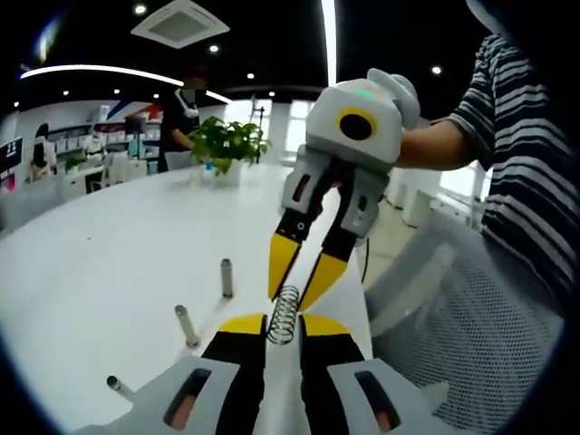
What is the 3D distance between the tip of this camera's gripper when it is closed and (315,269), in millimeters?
35

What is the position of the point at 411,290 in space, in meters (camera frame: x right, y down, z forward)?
(0.176, 0.093, 0.218)

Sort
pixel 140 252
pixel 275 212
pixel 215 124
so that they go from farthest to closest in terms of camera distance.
pixel 215 124 → pixel 275 212 → pixel 140 252

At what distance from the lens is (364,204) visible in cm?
14.5

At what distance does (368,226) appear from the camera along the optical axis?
0.452 feet

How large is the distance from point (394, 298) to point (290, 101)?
5.245 meters

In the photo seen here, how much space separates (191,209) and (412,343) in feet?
1.961

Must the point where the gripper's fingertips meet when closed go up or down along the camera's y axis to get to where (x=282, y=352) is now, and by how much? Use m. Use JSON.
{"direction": "down", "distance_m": 0.075}

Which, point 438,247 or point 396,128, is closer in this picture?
point 396,128

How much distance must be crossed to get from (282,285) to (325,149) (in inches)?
4.47

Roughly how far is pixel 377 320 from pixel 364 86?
29.8 cm

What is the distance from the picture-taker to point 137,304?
0.594 feet

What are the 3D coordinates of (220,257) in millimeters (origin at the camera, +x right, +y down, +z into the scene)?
(-116, 58, 320)

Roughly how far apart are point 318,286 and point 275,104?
209.75 inches

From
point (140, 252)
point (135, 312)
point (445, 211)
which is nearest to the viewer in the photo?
point (135, 312)

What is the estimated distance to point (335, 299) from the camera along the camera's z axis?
0.839 ft

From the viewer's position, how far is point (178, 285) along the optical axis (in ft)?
0.777

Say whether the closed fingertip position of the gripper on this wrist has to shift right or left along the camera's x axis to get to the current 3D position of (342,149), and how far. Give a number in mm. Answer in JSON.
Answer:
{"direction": "right", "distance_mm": 40}

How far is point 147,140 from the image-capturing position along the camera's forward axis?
329.0 cm

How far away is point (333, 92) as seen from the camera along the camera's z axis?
10.0cm

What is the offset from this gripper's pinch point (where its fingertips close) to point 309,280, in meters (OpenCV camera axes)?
(0.012, -0.019, 0.016)

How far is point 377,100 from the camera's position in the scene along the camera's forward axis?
94mm

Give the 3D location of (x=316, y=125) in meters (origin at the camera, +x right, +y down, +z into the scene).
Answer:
(0.022, -0.074, 0.128)

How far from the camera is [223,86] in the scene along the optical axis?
13.043 ft

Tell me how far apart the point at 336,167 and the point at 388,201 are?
16.377ft

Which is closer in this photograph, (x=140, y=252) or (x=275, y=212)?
(x=140, y=252)
